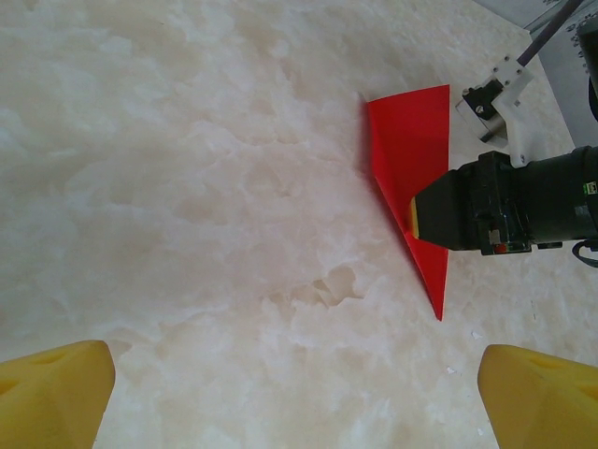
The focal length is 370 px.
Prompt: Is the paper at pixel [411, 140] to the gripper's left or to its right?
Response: right

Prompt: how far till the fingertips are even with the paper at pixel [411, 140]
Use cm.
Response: 26.1

